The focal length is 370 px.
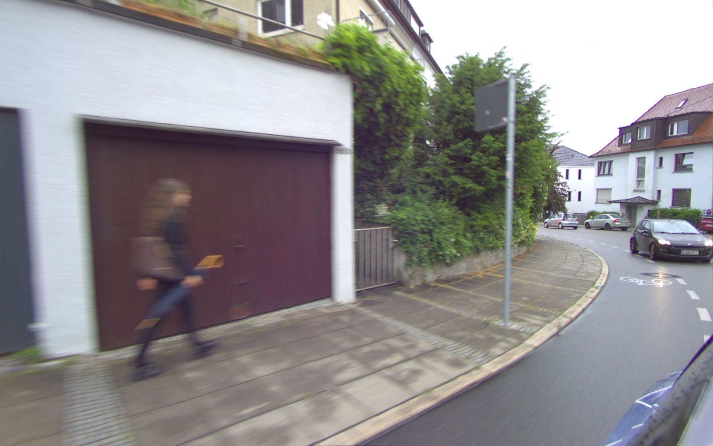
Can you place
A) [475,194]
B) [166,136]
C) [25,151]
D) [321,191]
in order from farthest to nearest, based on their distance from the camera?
[475,194]
[321,191]
[166,136]
[25,151]

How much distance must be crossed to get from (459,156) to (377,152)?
2132 mm

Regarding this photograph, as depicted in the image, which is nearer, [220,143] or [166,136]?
[166,136]

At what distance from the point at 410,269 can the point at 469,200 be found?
119 inches

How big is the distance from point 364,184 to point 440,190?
75.0 inches

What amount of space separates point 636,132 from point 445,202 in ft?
133

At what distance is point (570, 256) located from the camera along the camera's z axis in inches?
508

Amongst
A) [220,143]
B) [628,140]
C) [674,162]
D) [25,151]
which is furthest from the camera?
[628,140]

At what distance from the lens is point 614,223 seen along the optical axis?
33.4 metres

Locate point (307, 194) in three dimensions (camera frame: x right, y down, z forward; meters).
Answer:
(-0.62, -0.33, 5.13)

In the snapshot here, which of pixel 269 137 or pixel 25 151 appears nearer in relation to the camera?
pixel 25 151

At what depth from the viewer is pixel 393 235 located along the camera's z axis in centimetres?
677

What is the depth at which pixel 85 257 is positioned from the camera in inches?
136

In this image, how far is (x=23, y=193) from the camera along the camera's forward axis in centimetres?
323

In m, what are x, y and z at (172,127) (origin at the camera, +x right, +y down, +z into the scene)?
(-1.83, -0.89, 3.75)

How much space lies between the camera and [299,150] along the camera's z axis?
507 centimetres

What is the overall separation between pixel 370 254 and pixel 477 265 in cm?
312

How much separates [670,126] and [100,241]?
4527 cm

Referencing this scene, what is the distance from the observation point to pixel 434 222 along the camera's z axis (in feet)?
22.9

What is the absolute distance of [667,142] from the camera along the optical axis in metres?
34.1

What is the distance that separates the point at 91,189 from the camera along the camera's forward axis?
3.52 meters

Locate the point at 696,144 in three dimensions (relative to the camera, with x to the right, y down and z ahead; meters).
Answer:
(29.24, -6.04, 31.24)

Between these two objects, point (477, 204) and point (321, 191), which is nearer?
point (321, 191)
